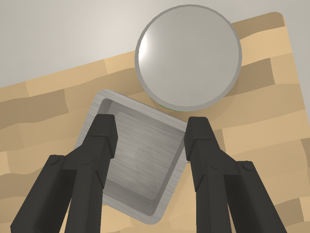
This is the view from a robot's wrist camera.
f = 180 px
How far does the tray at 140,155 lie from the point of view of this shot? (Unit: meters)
0.175 m
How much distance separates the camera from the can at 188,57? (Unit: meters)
0.138 m
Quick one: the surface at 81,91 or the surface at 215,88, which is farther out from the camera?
the surface at 81,91
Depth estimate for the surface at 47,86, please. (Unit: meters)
0.182 m
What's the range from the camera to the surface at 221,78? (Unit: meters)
0.137 m
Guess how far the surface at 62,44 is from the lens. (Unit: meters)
0.181 m
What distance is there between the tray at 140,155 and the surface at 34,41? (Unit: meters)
0.164 m
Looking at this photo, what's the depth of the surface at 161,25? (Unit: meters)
0.139 m
